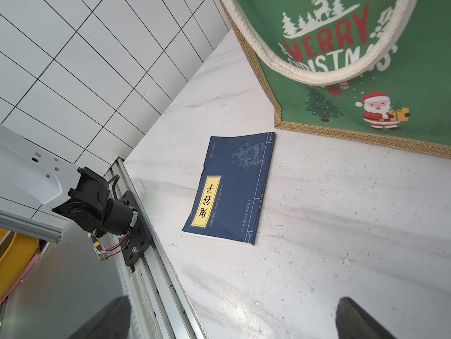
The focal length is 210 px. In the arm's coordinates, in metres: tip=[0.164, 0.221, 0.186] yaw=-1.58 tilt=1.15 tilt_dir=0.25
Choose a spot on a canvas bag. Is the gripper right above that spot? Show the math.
Canvas bag: at (428, 107)
Where the gripper would land: (315, 332)
Gap right in the picture: about 0.155 m
Gap up in the picture: about 0.166 m
Picture right, in the arm's axes = (cos(yaw), sin(yaw)) = (cos(-1.58), sin(-1.58)) = (-0.009, -1.000)
Picture up, in the arm's axes = (-sin(yaw), cos(yaw)) = (1.000, -0.009)
Move = gap right * picture right + gap up * picture up = 0.155 * (-0.009, -1.000) + 0.166 * (1.000, -0.009) = (0.165, -0.156) m
New position = tip + move = (0.164, 0.221) + (0.165, -0.156) = (0.329, 0.065) m
Length of the move = sqrt(0.165^2 + (-0.156)^2) = 0.227 m
Lined up (within 0.02 m)? 0.227 >= 0.02, so no
